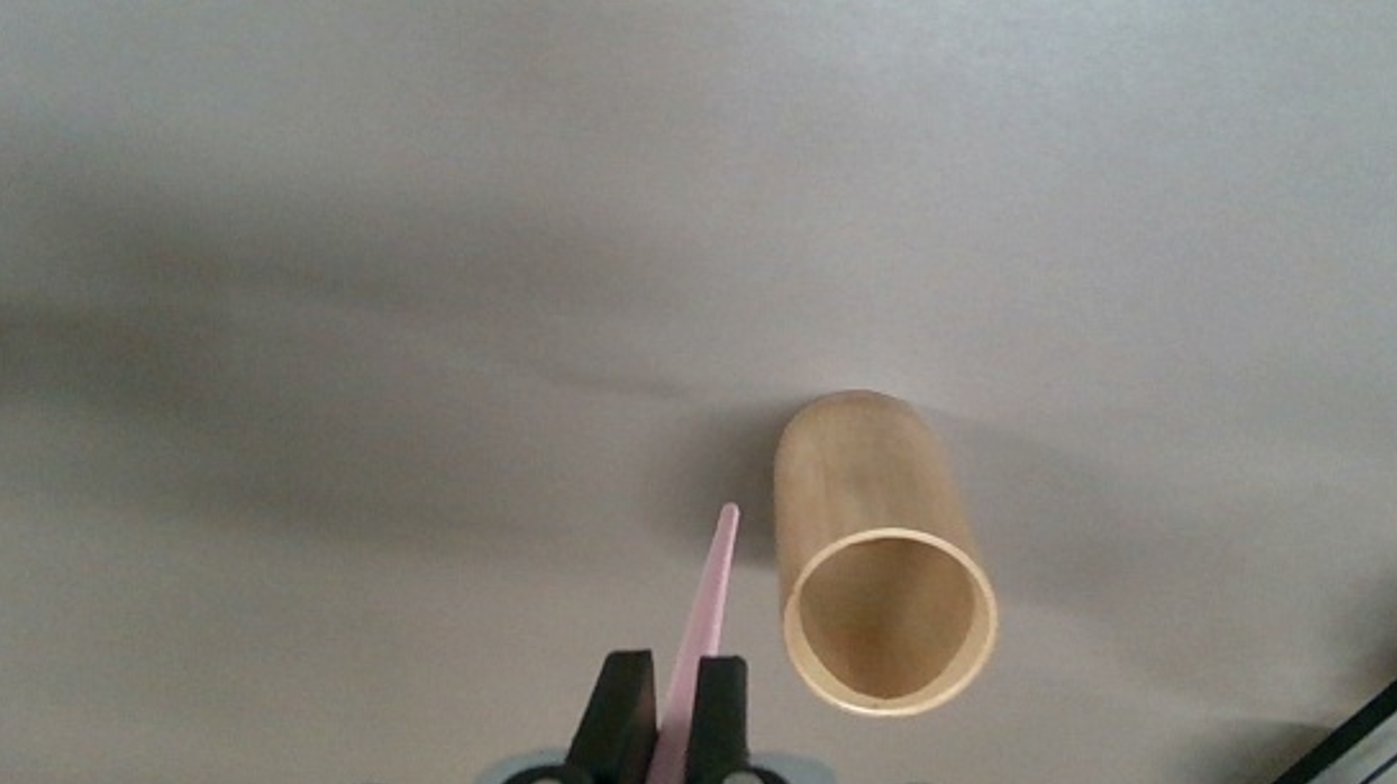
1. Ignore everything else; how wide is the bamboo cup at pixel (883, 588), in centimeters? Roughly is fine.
7 cm
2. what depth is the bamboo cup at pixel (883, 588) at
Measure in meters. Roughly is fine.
0.43 m
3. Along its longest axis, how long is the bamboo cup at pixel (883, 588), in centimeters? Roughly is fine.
14 cm
